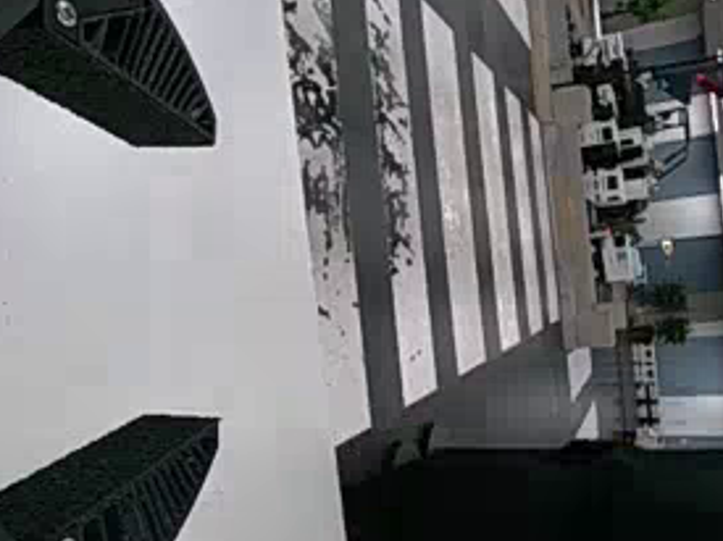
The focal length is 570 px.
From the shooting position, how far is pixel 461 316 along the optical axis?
3.428 m

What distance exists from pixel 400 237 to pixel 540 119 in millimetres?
4180

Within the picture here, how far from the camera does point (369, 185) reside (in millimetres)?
2566

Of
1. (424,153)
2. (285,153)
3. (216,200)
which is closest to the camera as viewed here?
(216,200)

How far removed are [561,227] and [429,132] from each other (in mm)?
3958

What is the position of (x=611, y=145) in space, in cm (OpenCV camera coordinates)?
(387.3, -194.2, 850.3)

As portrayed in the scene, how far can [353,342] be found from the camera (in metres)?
2.306

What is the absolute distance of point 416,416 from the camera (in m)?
2.745

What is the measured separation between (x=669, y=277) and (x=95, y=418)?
14.580 meters

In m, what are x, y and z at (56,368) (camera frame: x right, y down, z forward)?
(-0.230, 0.075, 0.458)

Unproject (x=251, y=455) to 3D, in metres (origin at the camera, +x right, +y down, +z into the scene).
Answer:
(-0.117, 0.201, 0.629)

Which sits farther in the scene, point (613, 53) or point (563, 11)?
point (613, 53)

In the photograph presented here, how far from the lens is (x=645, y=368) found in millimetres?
13228

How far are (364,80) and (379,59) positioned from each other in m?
0.250

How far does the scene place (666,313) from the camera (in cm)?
1301.2

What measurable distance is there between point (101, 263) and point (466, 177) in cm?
348.2

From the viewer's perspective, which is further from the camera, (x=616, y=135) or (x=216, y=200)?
(x=616, y=135)

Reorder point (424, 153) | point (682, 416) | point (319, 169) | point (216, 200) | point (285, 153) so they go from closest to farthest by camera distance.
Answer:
point (216, 200), point (285, 153), point (319, 169), point (424, 153), point (682, 416)

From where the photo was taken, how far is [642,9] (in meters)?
12.934

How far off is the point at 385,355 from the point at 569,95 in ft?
16.514

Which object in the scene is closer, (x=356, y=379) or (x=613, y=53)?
(x=356, y=379)

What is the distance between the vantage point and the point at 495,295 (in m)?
4.111

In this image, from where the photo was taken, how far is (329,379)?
2.128 m
